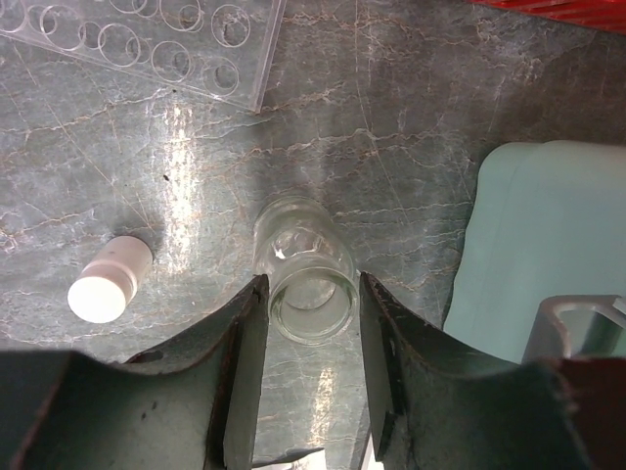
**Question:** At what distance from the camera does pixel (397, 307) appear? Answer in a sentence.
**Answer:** Pixel (397, 307) appears at a camera distance of 4.3 inches.

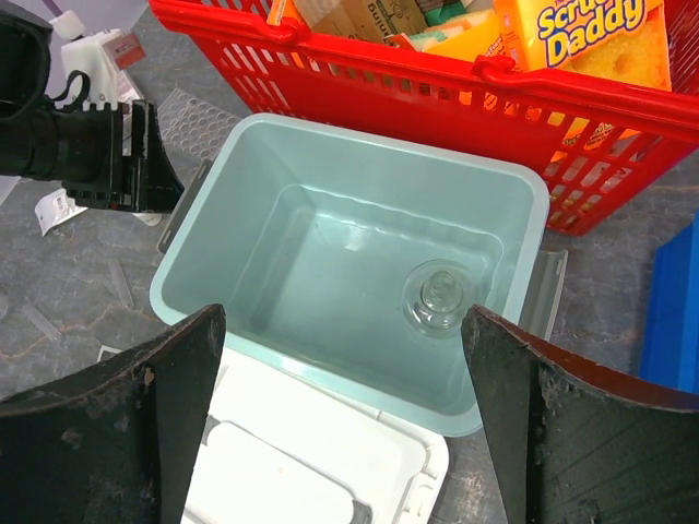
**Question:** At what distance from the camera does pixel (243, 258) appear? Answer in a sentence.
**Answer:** Pixel (243, 258) appears at a camera distance of 18.1 inches.

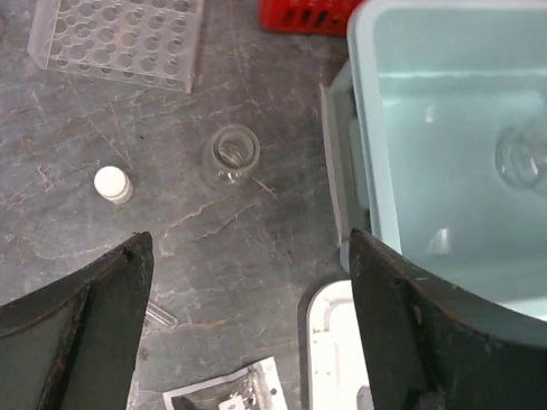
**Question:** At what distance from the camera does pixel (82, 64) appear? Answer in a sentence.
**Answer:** Pixel (82, 64) appears at a camera distance of 14.6 inches.

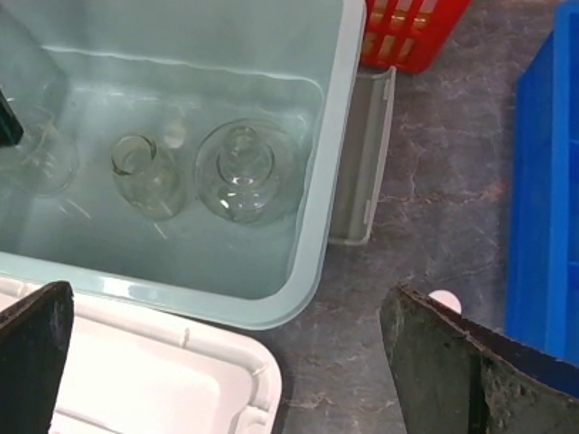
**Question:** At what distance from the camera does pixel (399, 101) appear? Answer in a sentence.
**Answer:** Pixel (399, 101) appears at a camera distance of 18.1 inches.

